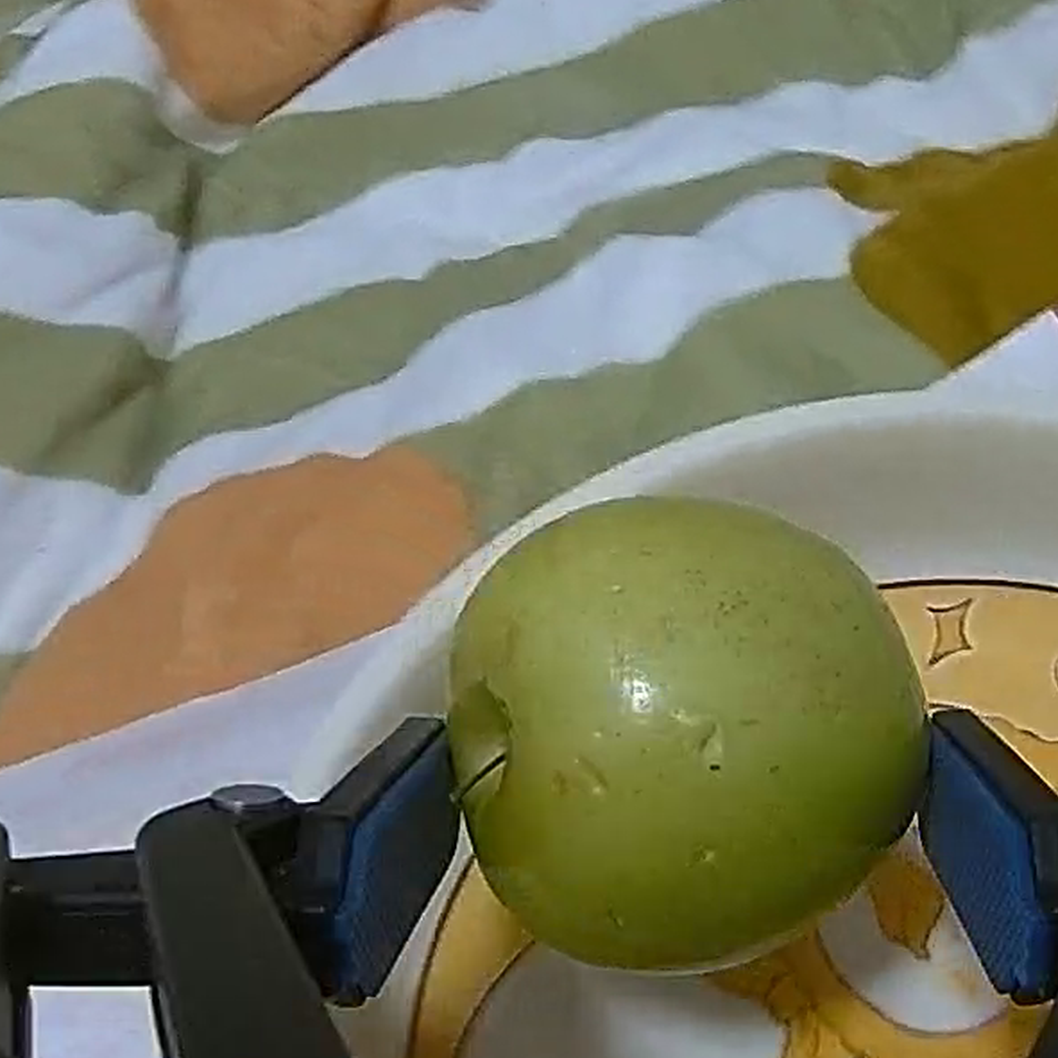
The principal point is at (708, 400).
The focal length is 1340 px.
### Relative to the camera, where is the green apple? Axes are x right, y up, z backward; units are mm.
-1, -29, -130

